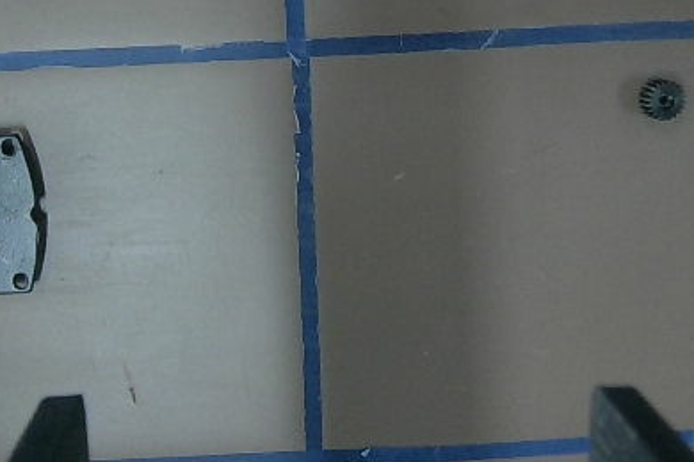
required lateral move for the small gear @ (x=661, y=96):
right
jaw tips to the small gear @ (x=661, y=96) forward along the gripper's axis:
29.4cm
